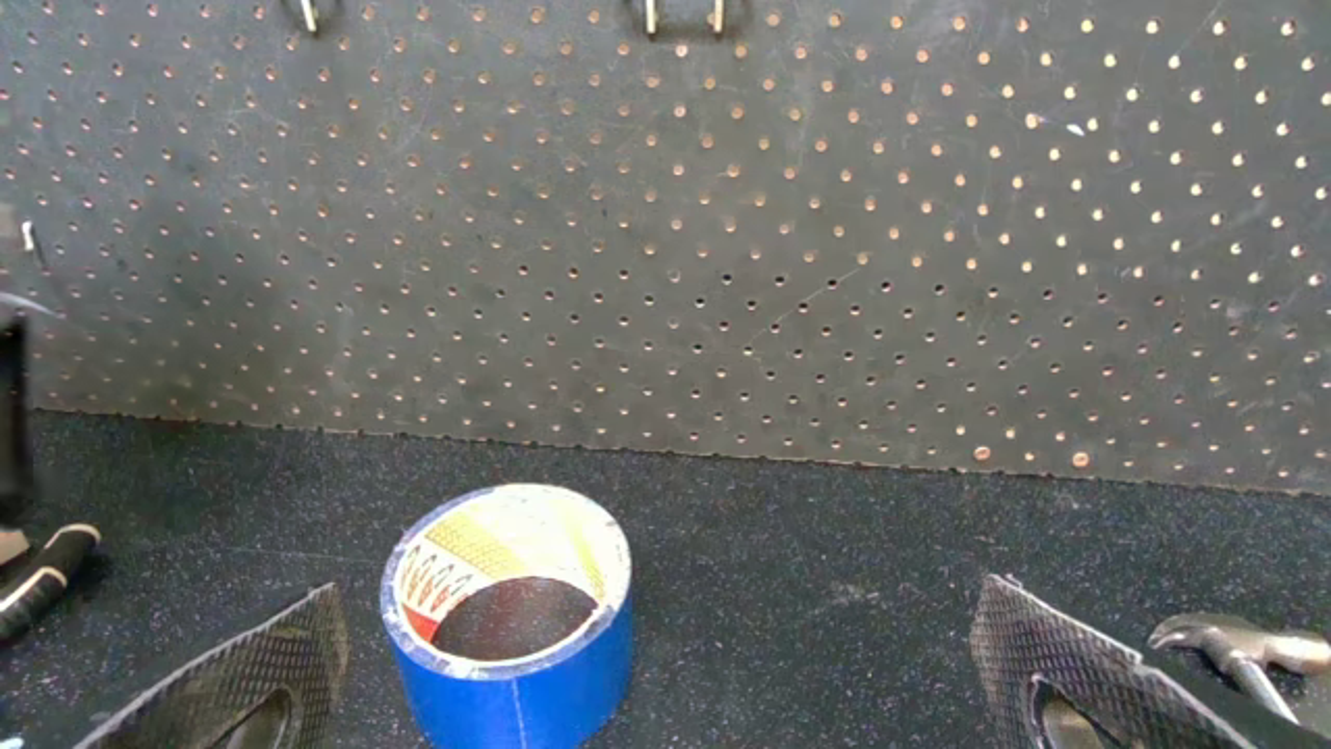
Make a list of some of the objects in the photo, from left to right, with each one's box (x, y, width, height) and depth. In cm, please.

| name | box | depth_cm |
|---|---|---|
| blue tape roll | [381, 485, 251, 264] | 21.7 |
| metal claw hammer | [1148, 614, 183, 110] | 25.7 |

